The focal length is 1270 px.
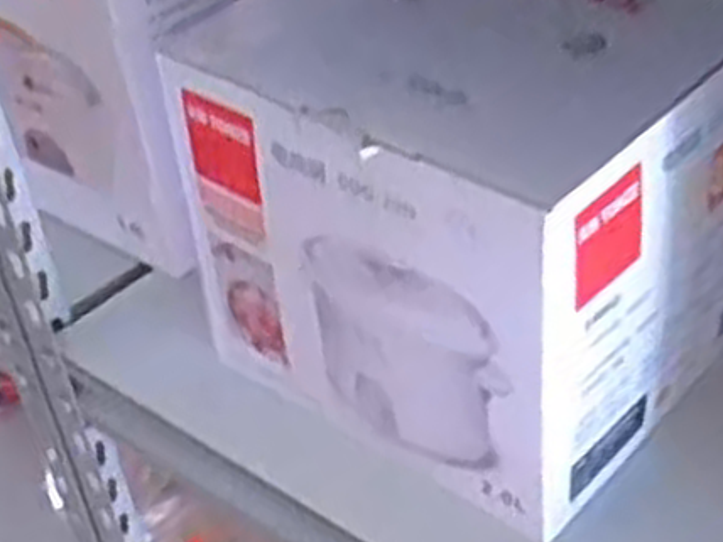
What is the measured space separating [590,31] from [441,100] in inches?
3.00

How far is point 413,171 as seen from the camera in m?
0.568

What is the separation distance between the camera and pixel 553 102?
56.7 cm

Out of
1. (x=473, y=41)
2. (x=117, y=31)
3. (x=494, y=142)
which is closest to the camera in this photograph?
(x=494, y=142)

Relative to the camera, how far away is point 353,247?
0.621 m

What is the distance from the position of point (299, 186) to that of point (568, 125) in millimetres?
142

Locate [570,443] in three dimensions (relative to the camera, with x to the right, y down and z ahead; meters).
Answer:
(0.104, 0.086, 0.622)

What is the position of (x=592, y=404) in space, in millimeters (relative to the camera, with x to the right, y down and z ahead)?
(115, 66, 624)

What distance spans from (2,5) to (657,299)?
443mm

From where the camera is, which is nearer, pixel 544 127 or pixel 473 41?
pixel 544 127

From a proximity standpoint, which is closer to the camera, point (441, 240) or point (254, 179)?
point (441, 240)

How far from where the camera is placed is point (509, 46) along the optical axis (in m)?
0.602

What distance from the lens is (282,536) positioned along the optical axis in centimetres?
71.4

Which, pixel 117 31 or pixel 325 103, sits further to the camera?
pixel 117 31

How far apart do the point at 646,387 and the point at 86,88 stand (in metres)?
0.390

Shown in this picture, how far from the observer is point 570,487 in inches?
25.23

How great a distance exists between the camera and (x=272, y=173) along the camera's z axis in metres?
0.636

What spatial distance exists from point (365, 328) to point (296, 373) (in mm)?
87

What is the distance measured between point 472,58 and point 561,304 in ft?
0.419

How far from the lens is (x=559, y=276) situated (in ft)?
1.827

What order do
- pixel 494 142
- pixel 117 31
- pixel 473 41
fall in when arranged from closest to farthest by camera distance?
1. pixel 494 142
2. pixel 473 41
3. pixel 117 31

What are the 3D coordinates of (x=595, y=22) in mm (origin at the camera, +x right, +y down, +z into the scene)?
(109, -116, 590)

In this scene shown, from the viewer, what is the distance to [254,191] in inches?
25.97
